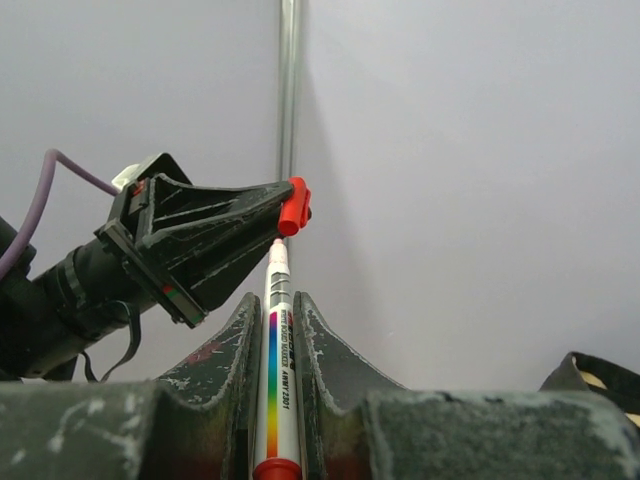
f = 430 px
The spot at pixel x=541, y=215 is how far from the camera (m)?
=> 0.677
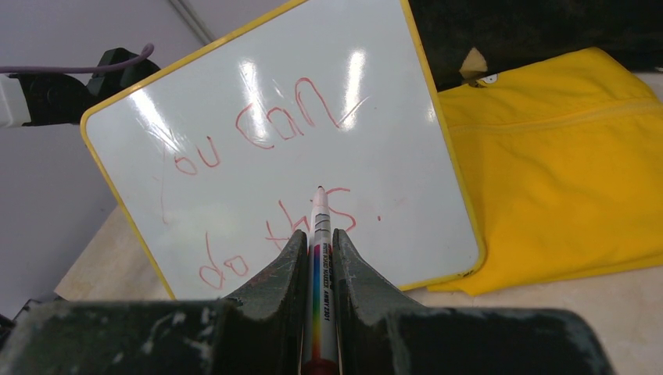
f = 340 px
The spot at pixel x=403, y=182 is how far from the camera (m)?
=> 0.298
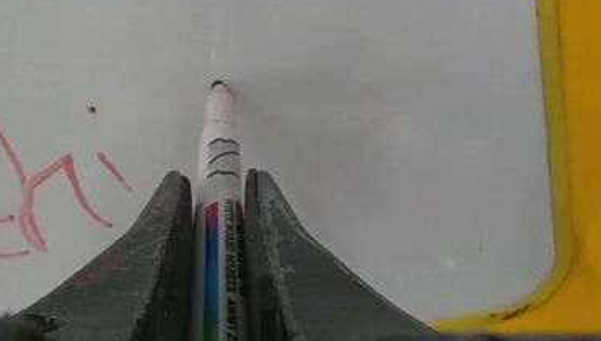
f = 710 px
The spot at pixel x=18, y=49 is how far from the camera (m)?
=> 0.191
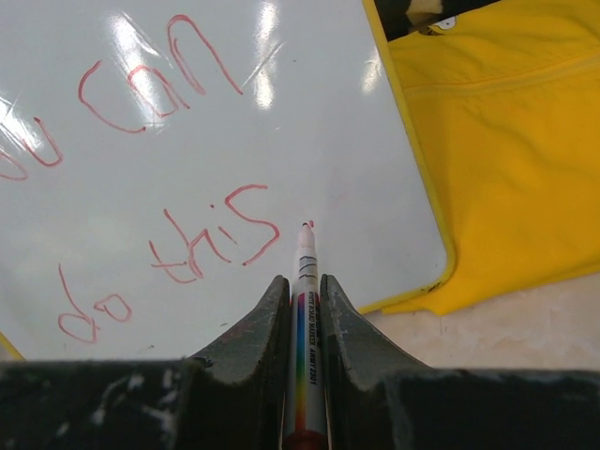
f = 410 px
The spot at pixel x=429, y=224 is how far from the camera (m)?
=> 0.261
